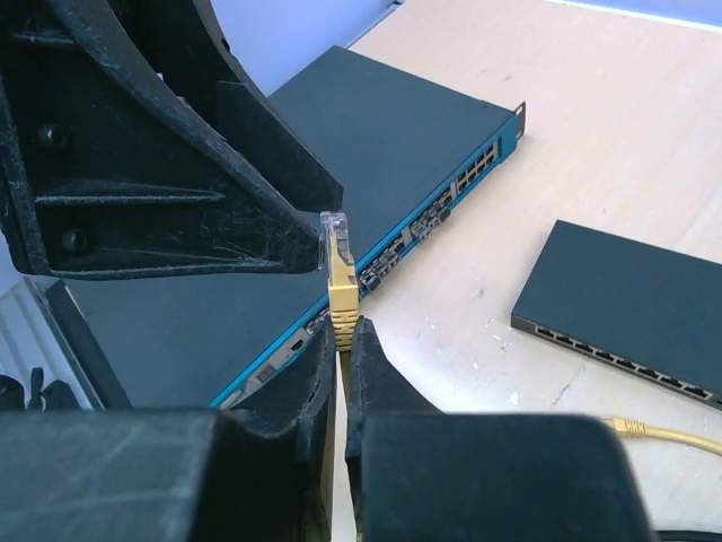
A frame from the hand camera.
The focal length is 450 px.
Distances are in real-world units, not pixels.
- pixel column 634, row 210 ↔ pixel column 456, row 365 distance: 21.4 cm
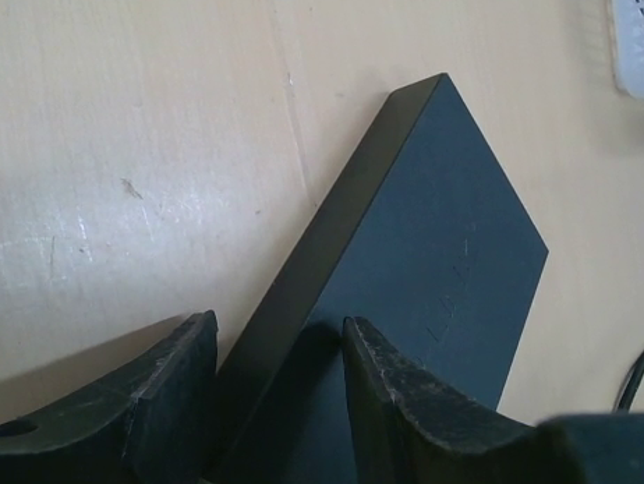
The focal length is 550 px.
- pixel column 397, row 364 ↔ pixel column 529, row 341 distance: 19.5 cm
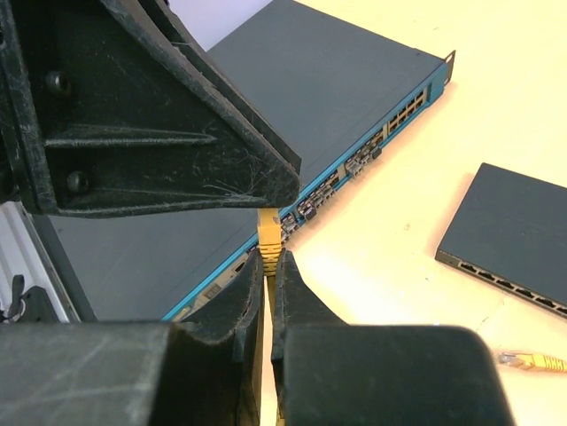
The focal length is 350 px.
- pixel column 339, row 35 ↔ pixel column 500, row 161 distance: 24.2 cm
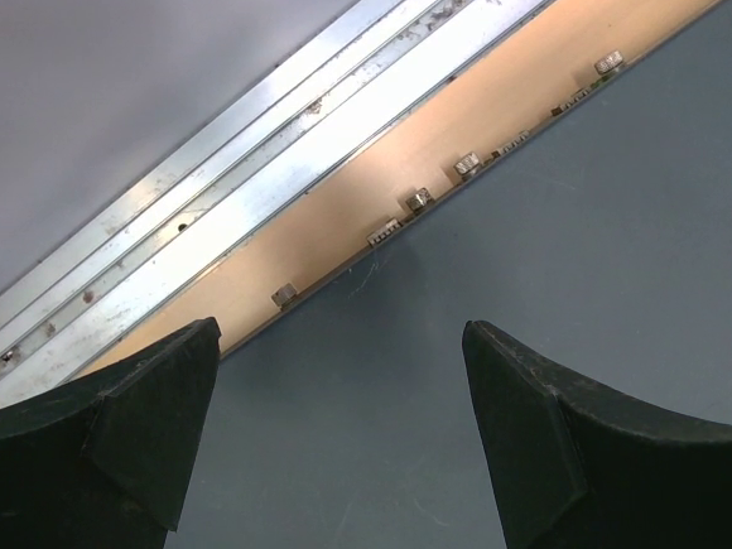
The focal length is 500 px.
- pixel column 399, row 433 ↔ pixel column 328, row 176 distance: 11.4 cm
